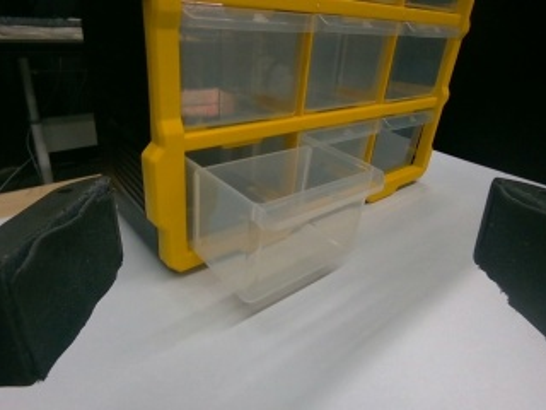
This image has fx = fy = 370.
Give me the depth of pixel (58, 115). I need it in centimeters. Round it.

164 cm

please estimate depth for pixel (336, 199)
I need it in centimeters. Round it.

25 cm

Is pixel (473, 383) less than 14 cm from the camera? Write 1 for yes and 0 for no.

0

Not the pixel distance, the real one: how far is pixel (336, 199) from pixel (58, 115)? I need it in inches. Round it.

69 in

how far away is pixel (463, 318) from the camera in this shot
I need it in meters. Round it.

0.30 m

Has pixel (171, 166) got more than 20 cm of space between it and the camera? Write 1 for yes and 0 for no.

1

